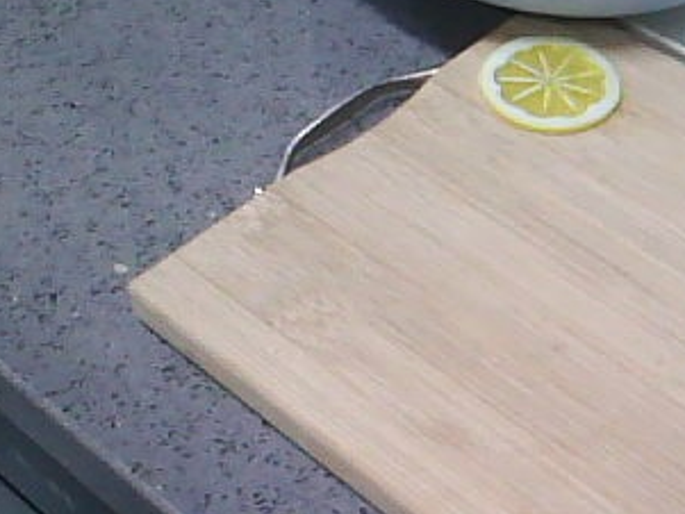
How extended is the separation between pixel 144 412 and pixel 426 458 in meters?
0.10

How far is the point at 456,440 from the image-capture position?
13.57 inches

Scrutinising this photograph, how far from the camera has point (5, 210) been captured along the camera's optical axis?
439mm

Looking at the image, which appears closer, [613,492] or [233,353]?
[613,492]

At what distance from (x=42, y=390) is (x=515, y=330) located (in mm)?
157

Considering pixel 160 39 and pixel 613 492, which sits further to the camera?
pixel 160 39

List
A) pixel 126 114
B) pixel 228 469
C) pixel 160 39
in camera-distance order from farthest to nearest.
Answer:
pixel 160 39
pixel 126 114
pixel 228 469

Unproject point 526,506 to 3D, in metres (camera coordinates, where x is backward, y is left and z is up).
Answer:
(-0.328, -0.055, -0.075)

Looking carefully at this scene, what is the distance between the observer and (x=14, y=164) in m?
0.46

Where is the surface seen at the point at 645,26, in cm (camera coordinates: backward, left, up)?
(-51.0, -13.9, 10.7)

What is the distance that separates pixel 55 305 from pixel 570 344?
7.04 inches

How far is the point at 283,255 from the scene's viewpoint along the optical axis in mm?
398

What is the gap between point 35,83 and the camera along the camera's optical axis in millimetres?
487

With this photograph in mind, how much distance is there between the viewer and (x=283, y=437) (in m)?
0.37

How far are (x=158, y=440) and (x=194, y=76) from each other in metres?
0.18

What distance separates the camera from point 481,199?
415 millimetres

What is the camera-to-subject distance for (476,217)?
40.9 centimetres

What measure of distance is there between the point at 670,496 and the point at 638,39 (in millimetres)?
226

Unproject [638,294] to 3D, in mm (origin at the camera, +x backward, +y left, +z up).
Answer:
(-383, -103, -13)

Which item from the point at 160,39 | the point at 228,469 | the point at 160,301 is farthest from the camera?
the point at 160,39

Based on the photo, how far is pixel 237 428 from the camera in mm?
369

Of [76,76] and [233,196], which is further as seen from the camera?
[76,76]

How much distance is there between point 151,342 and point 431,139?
132 mm
